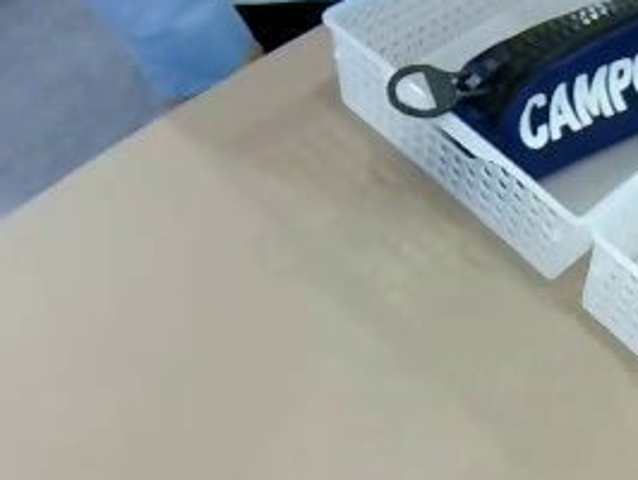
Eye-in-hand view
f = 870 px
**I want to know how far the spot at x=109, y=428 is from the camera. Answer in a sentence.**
The range from the camera to the spot at x=109, y=428 is 45.6 centimeters.

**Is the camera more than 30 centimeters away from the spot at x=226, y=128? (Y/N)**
Y.

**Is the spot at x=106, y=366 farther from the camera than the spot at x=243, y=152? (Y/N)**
N.

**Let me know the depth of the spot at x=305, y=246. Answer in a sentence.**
In camera coordinates, the spot at x=305, y=246 has a depth of 52.2 centimeters.

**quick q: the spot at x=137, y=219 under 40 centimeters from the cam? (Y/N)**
N.

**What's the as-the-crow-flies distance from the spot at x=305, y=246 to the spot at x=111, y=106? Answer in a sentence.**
A straight line from the spot at x=305, y=246 to the spot at x=111, y=106 would be 144.2 centimeters long.

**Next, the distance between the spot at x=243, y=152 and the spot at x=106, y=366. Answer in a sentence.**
The 3D distance between the spot at x=243, y=152 and the spot at x=106, y=366 comes to 16.9 centimeters.

